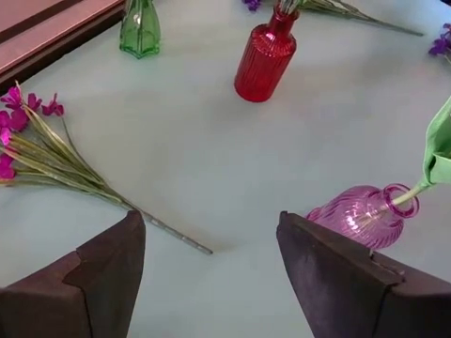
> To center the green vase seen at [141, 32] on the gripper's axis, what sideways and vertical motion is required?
75 millimeters to the left and 94 millimeters up
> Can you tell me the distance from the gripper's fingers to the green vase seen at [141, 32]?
About 385 millimeters
